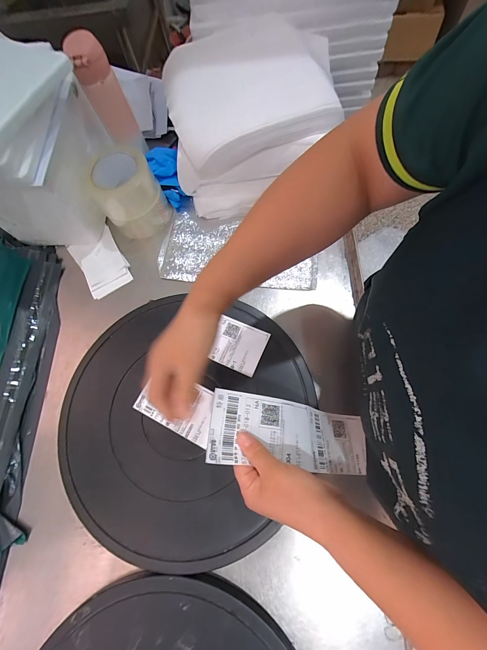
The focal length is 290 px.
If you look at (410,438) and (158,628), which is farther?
(158,628)

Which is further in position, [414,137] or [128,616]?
[128,616]

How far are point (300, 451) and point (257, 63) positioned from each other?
0.601 metres

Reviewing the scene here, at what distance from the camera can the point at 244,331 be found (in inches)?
18.33

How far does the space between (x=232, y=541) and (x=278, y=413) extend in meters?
0.194

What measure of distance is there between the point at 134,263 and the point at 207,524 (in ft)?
1.474

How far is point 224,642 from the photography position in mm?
342

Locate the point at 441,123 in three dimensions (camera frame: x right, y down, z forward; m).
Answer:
(0.125, -0.127, 0.180)

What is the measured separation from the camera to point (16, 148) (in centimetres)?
39.6

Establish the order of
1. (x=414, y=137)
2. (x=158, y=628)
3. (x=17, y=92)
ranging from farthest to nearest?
1. (x=17, y=92)
2. (x=158, y=628)
3. (x=414, y=137)

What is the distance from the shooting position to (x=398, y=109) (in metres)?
0.205

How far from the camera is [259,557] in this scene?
373 mm

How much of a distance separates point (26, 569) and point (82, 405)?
23.2cm

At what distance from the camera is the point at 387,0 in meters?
0.519

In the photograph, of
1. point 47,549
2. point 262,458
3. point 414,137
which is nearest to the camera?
point 414,137

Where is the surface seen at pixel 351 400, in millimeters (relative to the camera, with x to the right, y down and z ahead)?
(169, 118, 446)

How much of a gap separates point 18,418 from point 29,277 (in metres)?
0.258

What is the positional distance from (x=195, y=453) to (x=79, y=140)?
57.5 centimetres

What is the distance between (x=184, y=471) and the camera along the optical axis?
409 millimetres

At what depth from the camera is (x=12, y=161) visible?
0.393m

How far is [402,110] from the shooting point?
0.202 metres

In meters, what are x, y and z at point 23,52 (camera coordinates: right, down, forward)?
(-0.317, -0.392, 0.412)
